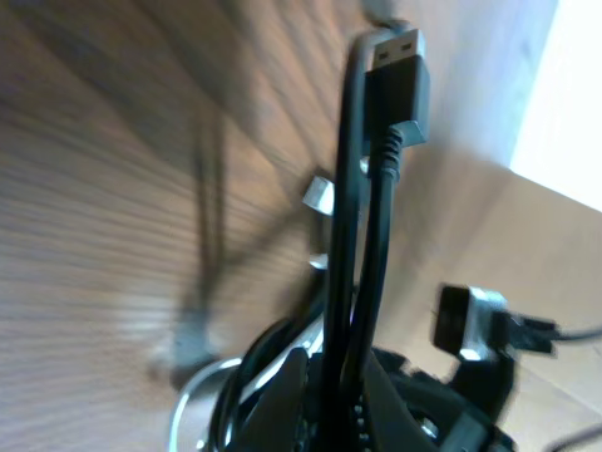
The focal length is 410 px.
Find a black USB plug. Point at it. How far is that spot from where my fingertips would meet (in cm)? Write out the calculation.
Where the fingertips would meet: pixel (328, 370), depth ≈ 9.5 cm
Black USB plug: pixel (398, 77), depth ≈ 10.4 cm
Forward = object depth − fingertip depth = 10.4 − 9.5 = 0.9 cm
Right of the fingertips ≈ 1.8 cm
Down from the fingertips ≈ -7.2 cm
Straight-line distance = √(forward² + right² + down²) = √(0.9² + 1.8² + (-7.2)²) = 7.5 cm
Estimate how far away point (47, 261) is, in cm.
9.0
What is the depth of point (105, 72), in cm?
8.0
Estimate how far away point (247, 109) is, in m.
0.120
